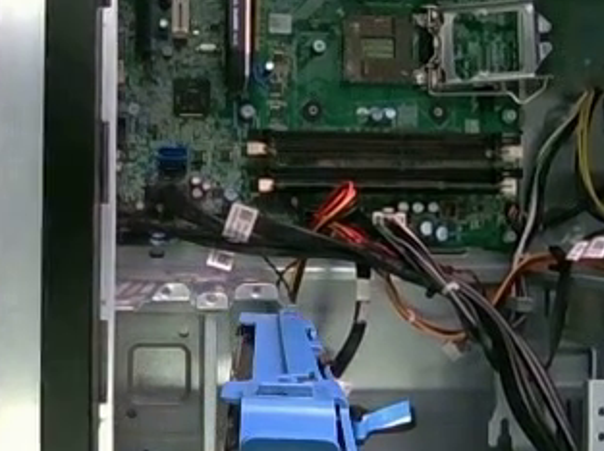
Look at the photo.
- pixel (419, 197) distance from lens (mm): 457
- pixel (346, 324) distance from lens (mm): 470
- pixel (164, 170) distance from lens (mm): 434
- pixel (112, 297) distance from lens (mm): 292
- pixel (211, 243) distance from lens (mm): 385
- pixel (16, 396) distance from lens (mm): 443
